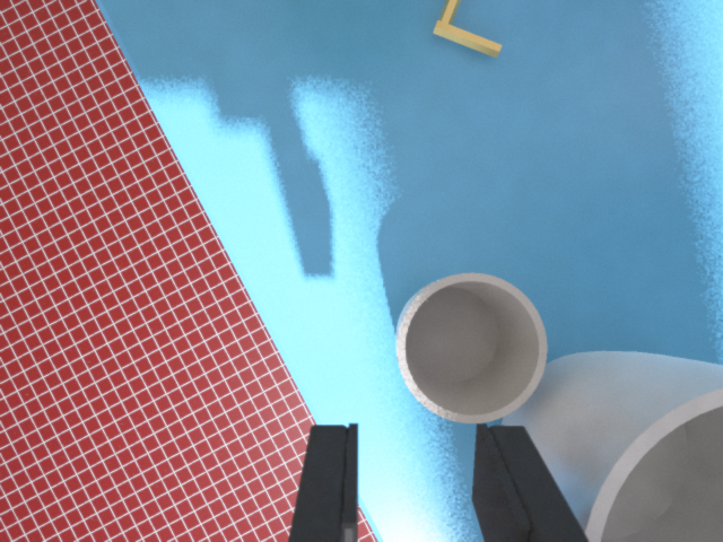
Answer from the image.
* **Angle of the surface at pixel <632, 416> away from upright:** 0°
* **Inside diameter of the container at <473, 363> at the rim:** 3.3 centimetres
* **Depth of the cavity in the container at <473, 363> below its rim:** 2.8 centimetres
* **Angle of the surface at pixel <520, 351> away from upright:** 4°
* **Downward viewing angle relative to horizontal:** 89°
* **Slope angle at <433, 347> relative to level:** 0°
